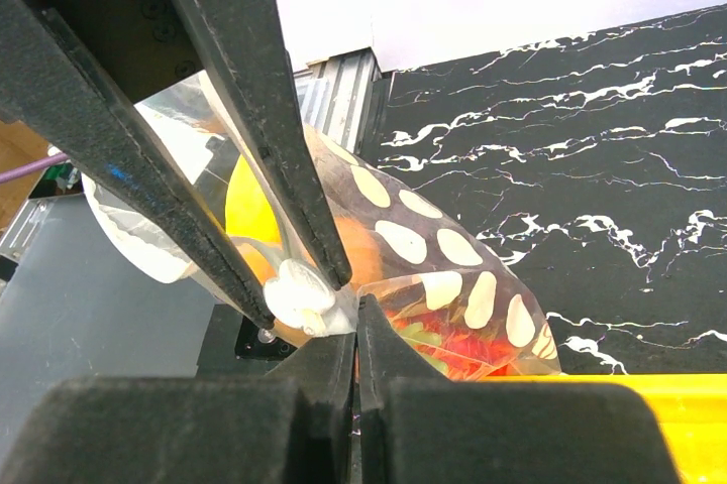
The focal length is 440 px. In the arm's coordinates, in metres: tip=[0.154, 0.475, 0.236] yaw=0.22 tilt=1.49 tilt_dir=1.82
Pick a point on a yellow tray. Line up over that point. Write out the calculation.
Yellow tray: pixel (720, 412)
Going straight down, the gripper lands at: (446, 431)
Gap right in the image ≈ 0.161 m
Gap up in the image ≈ -0.010 m (measured parallel to the ground, though from here the point appears above the landing spot)
Image right, in the arm's axes = (cos(yaw), sin(yaw)) = (cos(0.22), sin(0.22)) = (0.976, 0.218)
Image up, in the arm's axes = (-sin(yaw), cos(yaw)) = (-0.218, 0.976)
Move = gap right × image right + gap up × image up = 0.161 × (0.976, 0.218) + (-0.010) × (-0.218, 0.976) = (0.159, 0.025) m
Goal = tip + move = (0.154, 0.475) + (0.159, 0.025) = (0.313, 0.500) m
Length of the move = √(0.159² + 0.025²) = 0.161 m
Lined up before moving (within 0.02 m)? 0.161 ≥ 0.02, so no
